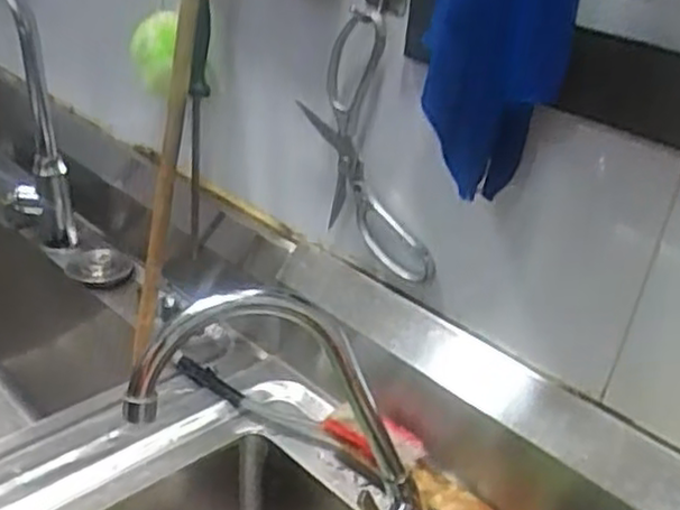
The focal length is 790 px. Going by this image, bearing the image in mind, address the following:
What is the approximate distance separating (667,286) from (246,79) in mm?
445

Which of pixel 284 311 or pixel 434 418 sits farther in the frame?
pixel 434 418

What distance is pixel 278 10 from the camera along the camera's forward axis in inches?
28.83

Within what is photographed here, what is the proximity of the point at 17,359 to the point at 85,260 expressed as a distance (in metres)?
0.460

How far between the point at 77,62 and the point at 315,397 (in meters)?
0.859

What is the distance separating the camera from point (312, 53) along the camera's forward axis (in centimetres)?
70.9

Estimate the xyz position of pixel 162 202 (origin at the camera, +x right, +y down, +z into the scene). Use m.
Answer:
(-0.182, -0.051, 0.807)

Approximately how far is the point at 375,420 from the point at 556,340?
0.733 ft

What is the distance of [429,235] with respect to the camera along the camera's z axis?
0.724 meters

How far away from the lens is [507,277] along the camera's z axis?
2.333 ft

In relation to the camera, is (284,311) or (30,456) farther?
(30,456)

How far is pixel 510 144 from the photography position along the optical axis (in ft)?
1.833

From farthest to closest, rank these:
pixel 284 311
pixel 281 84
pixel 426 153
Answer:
pixel 281 84 > pixel 426 153 > pixel 284 311

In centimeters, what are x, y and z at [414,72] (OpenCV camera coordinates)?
(5.8, -14.2, 65.8)

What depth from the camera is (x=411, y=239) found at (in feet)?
2.308

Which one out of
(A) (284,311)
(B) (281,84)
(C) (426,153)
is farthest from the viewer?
(B) (281,84)

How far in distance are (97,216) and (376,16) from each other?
1.980 ft

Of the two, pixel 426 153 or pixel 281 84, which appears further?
pixel 281 84

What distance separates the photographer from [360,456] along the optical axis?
698 mm

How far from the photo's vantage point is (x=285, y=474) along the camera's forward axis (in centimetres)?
77.2

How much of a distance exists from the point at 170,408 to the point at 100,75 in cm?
75.7

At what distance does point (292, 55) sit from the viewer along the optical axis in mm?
732

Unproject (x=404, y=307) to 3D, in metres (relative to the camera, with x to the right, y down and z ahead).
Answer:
(0.059, 0.051, 0.734)
